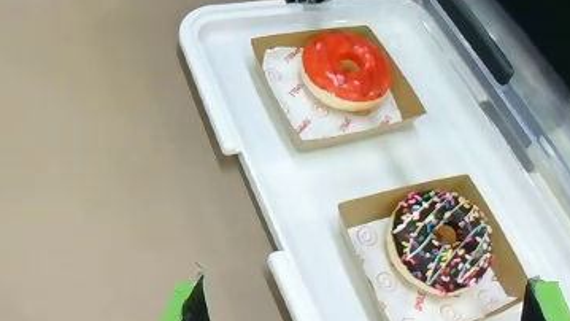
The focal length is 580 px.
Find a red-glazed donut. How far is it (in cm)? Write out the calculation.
Pixel: (346, 73)
Edges: (302, 72), (389, 72)
Apparent size = 389 - 302 = 87 px
Real size: about 8.9 cm
Depth = focal length * real size / apparent size = 580 * 8.9 / 87 = 59.3 cm
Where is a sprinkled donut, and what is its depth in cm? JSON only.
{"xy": [442, 234], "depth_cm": 47.4}
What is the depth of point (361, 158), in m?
0.541
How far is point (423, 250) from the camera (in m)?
0.463
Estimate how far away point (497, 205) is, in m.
0.557
